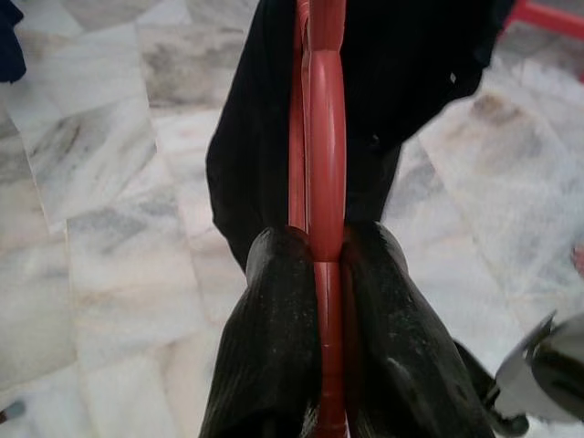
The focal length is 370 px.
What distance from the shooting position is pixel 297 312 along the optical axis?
6.0 cm

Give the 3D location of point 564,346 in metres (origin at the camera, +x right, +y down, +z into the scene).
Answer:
(0.218, 0.104, 0.299)

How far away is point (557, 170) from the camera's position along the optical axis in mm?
879

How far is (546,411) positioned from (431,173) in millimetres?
635

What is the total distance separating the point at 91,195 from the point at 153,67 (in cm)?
41.2

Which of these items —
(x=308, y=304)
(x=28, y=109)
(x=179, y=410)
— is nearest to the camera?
(x=308, y=304)

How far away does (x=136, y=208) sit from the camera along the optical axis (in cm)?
85.7

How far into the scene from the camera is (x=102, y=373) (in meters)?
0.716

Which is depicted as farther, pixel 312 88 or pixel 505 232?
pixel 505 232

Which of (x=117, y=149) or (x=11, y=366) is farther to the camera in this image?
(x=117, y=149)

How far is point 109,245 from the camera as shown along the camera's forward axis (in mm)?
824

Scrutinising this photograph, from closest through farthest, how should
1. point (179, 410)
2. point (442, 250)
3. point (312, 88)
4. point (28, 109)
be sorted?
point (312, 88) < point (179, 410) < point (442, 250) < point (28, 109)

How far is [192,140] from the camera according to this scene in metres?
0.925

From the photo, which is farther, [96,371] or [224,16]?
[224,16]

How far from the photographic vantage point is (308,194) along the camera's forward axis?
86mm

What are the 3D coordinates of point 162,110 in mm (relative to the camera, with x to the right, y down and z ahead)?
(-354, -286, 969)

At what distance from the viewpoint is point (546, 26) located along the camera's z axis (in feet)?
2.999

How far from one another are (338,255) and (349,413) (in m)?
0.031

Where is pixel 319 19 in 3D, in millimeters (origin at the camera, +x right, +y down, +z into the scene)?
(5, -47, 86)

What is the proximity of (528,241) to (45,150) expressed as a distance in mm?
1196

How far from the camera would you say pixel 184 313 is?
0.757 meters

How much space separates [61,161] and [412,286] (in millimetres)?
1066

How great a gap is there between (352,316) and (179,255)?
0.790 m
